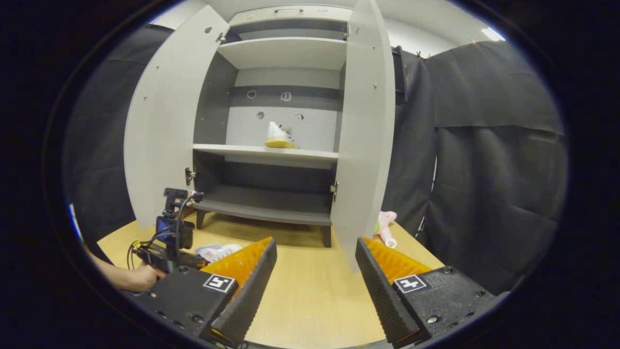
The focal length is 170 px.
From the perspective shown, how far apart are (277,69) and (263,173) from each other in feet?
1.839

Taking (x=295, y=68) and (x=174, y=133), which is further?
(x=295, y=68)

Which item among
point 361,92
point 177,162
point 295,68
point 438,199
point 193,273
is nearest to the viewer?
point 193,273

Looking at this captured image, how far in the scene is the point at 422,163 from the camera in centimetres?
94.8

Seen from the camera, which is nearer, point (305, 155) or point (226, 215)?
point (305, 155)

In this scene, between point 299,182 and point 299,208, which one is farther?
point 299,182

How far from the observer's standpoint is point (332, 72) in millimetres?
638

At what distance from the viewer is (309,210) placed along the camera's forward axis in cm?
51.2

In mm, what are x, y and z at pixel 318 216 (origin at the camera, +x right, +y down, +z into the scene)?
(24, 137, 475)

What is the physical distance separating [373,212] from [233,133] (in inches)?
27.95

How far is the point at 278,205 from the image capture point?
52.5 centimetres

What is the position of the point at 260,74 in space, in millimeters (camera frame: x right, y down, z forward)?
(-240, -541, 647)

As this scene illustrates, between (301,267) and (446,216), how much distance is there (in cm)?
102.8

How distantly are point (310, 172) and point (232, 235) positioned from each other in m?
0.414

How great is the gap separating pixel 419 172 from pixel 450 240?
59.1 centimetres

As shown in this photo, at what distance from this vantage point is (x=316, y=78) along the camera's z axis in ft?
2.128

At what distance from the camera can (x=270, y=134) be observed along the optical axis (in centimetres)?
43.7

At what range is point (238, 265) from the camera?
93 millimetres

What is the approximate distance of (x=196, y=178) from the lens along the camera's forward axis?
471 millimetres

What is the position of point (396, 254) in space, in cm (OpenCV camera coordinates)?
(6.3, 6.7, 9.9)

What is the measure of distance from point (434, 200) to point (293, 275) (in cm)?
109.2

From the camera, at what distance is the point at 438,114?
85.0 centimetres

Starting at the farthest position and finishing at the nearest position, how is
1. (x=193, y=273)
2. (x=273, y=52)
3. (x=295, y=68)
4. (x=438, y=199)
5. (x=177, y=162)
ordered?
(x=438, y=199)
(x=295, y=68)
(x=273, y=52)
(x=177, y=162)
(x=193, y=273)
